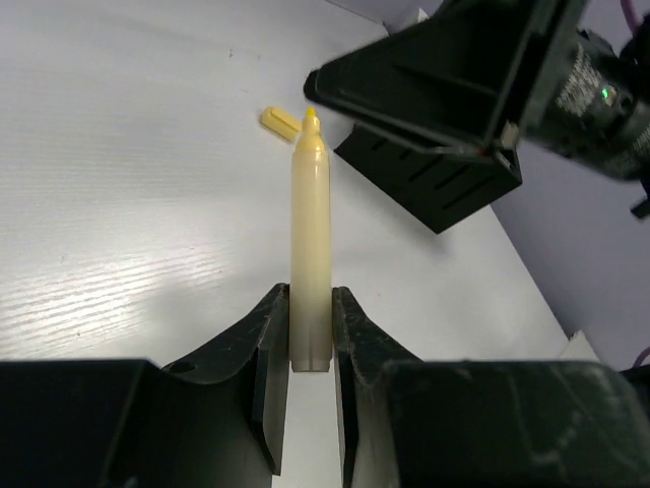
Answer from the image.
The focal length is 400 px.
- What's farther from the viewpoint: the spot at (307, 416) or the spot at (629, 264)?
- the spot at (629, 264)
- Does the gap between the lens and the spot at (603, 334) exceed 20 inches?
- yes
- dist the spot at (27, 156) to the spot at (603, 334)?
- about 32.4 inches
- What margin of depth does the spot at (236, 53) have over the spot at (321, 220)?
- about 12.1 inches
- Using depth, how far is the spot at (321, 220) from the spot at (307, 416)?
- about 2.5 inches
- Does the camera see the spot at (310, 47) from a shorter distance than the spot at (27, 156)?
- no
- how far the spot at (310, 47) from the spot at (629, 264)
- about 24.1 inches
